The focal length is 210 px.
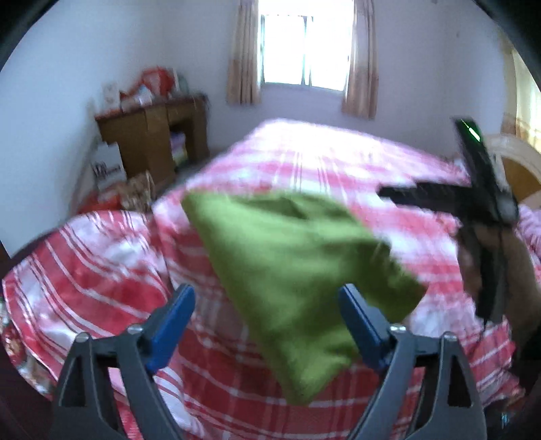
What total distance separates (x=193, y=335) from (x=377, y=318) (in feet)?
0.663

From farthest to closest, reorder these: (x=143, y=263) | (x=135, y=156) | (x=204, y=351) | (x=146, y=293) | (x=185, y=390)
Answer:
(x=135, y=156), (x=143, y=263), (x=146, y=293), (x=204, y=351), (x=185, y=390)

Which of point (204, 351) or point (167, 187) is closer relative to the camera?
point (204, 351)

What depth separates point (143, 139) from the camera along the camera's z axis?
4.056ft

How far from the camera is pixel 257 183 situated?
0.508 m

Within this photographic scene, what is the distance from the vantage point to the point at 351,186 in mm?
550

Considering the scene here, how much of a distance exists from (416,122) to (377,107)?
1.681ft

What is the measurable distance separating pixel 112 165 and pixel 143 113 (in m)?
0.534

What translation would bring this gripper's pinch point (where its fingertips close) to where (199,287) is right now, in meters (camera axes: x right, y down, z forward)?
(-0.085, 0.039, 0.126)

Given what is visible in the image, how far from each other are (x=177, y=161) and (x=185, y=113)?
1.615 feet

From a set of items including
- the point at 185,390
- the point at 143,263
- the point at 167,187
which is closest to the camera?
the point at 185,390

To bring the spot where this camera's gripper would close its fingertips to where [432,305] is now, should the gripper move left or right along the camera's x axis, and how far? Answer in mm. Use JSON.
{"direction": "right", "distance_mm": 264}

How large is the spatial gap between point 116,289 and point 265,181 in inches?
16.43

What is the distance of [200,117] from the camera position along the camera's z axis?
6.437 feet

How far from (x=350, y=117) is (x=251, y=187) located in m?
2.017

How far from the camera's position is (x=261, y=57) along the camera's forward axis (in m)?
1.641

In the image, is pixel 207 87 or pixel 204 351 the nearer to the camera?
pixel 204 351

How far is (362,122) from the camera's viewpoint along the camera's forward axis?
6.045ft

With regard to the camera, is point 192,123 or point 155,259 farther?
point 192,123

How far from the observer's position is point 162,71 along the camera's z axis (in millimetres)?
1436

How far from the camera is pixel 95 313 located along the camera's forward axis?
18.3cm

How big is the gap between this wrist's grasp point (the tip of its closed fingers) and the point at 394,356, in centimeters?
9.1

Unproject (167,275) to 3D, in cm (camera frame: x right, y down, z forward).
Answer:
(-13.8, 6.2, 26.5)

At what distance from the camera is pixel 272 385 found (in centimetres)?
16.8

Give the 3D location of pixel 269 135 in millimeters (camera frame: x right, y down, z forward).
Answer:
(26, -485, 967)

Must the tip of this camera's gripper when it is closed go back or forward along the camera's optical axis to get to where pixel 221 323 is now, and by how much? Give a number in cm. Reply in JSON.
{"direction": "forward", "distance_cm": 9.1}

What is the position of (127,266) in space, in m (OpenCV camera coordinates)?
(-0.206, 0.053, 0.258)
